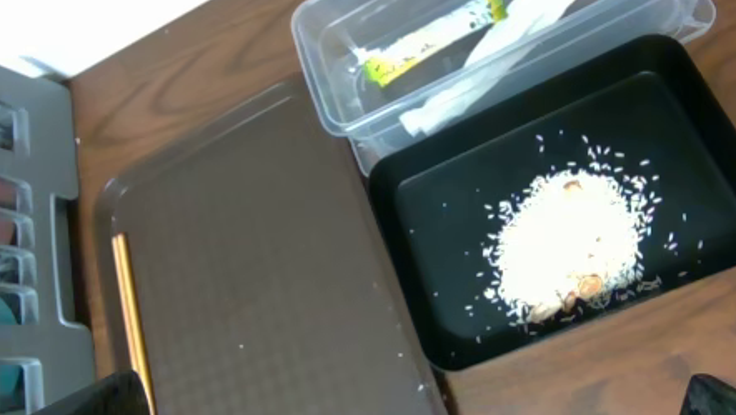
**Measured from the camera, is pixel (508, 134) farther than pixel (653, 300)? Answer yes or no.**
yes

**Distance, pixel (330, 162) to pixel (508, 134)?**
17.0 cm

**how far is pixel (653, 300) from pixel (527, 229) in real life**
10.9 cm

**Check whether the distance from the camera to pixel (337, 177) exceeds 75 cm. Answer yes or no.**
no

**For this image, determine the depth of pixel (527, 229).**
43.6 cm

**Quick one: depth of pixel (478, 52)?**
47.7 cm

